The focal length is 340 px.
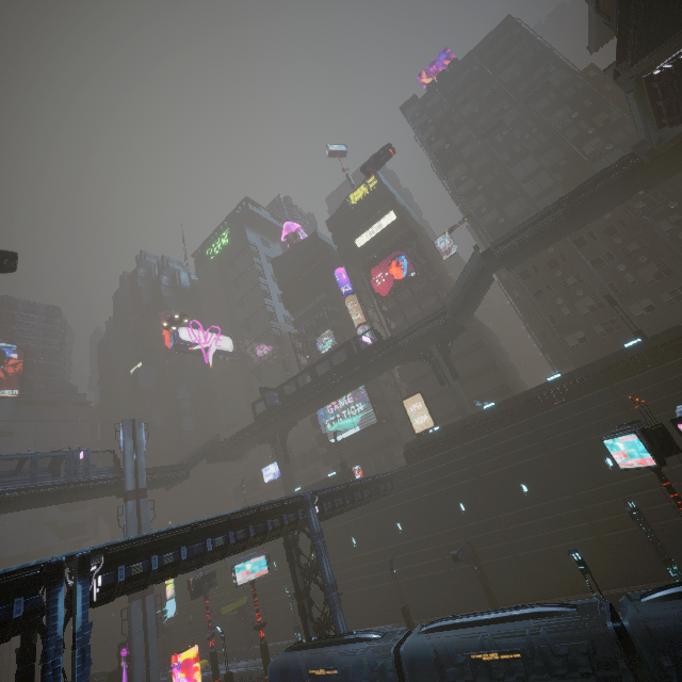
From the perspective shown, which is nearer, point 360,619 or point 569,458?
point 569,458

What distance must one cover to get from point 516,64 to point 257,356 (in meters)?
64.0

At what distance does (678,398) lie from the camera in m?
22.9

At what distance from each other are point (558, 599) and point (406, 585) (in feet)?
40.3

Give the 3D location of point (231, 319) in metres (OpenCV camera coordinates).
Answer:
(-25.54, -5.11, 79.75)

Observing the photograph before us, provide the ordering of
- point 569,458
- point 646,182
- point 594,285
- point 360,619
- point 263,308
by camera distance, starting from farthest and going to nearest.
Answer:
1. point 263,308
2. point 594,285
3. point 360,619
4. point 646,182
5. point 569,458

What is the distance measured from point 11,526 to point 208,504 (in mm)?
44890

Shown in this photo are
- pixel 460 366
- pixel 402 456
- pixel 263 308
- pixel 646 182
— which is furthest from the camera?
pixel 263 308

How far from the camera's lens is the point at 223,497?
73.7 m

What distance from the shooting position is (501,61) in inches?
1901

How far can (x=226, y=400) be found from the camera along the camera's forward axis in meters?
76.0

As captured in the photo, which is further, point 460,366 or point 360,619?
point 460,366

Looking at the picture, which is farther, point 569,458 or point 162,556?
point 569,458

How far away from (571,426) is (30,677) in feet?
107

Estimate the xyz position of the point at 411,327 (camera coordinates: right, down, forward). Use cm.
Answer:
(752, -141, 3619)

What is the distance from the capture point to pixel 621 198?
3047 centimetres

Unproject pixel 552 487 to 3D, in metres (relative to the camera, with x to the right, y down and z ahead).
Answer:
(16.28, 11.28, 26.25)

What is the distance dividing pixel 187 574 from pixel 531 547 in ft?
155

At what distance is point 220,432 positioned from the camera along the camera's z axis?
79.6 metres

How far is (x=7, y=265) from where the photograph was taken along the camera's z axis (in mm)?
23938

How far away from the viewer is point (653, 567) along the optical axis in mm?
22344

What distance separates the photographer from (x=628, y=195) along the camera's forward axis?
99.6ft

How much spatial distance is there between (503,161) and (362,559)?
1912 inches
